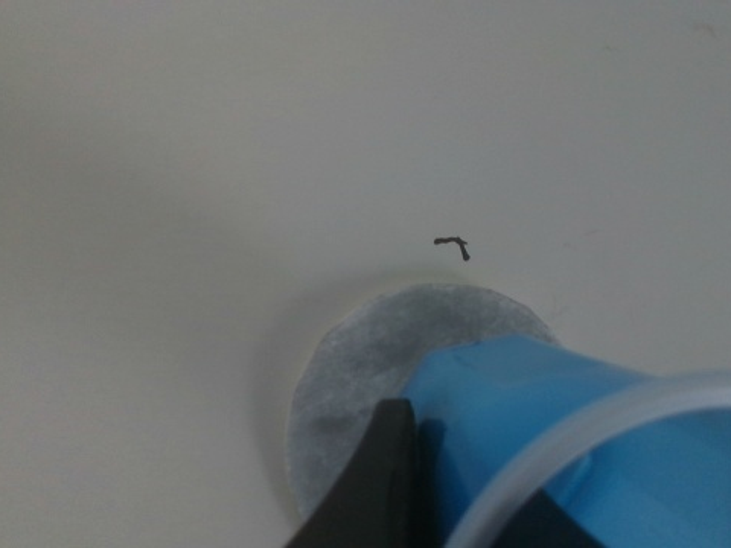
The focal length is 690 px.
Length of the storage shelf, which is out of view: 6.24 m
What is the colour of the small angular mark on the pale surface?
The small angular mark is black.

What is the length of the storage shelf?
6.24 m

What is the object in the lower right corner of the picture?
It is a blue cup with a pale rim.

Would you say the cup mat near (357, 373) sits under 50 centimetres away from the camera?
Yes.

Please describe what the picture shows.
The picture shows a blue cup with a pale rim in front of a round grey mat on a pale surface, with dark gripper parts at the bottom edge and a small black mark near the mat.

